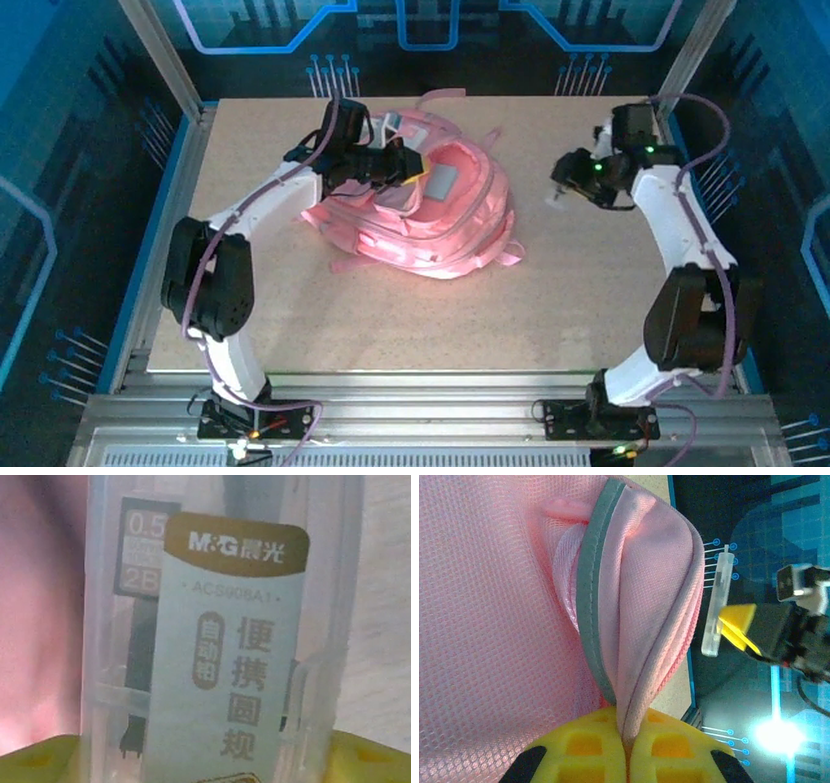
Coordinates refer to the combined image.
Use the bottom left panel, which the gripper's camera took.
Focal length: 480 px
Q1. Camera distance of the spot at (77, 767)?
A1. 3.3 in

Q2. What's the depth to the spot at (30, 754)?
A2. 3.3 in

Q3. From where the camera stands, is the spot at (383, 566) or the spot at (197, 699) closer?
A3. the spot at (197, 699)

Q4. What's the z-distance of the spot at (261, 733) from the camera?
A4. 3.2 in

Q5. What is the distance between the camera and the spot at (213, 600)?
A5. 3.0 in

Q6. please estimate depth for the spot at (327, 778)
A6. 3.3 in

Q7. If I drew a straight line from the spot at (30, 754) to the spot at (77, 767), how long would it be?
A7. 0.3 in

